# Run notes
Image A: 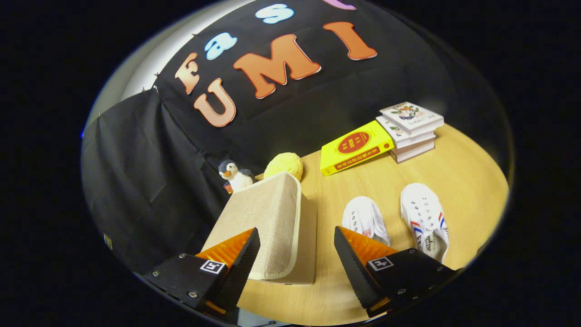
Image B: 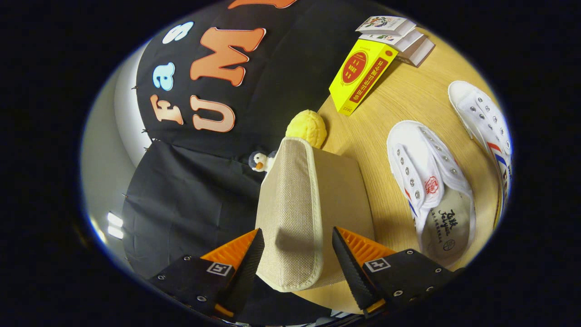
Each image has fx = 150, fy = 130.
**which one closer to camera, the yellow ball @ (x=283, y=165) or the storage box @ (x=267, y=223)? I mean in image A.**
the storage box

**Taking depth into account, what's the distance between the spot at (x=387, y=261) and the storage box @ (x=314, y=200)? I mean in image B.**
12.3 centimeters

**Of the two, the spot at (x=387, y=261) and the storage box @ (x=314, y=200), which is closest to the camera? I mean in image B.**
the spot at (x=387, y=261)

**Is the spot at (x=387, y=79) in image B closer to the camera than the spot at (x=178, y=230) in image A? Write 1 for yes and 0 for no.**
1

